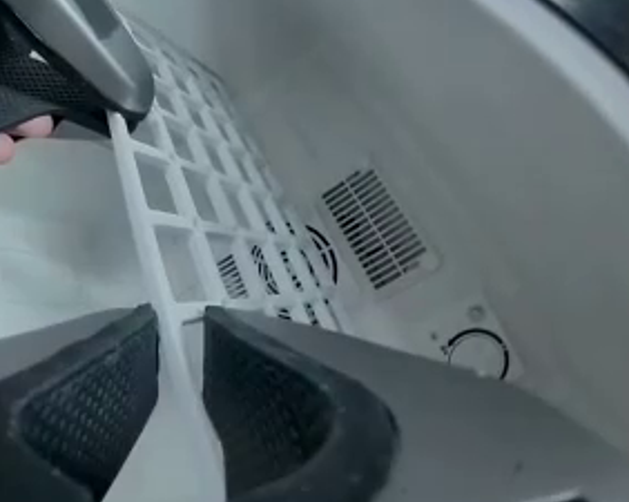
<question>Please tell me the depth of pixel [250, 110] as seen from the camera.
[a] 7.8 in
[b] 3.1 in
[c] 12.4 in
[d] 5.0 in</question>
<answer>c</answer>
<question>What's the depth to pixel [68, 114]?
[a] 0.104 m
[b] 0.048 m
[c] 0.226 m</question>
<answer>a</answer>
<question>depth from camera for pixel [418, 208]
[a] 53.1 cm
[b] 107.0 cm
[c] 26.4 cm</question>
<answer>c</answer>
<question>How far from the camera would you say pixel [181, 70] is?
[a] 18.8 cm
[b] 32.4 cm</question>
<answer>a</answer>
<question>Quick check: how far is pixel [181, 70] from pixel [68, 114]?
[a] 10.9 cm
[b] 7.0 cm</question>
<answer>a</answer>
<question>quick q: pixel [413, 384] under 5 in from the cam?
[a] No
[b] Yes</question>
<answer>b</answer>
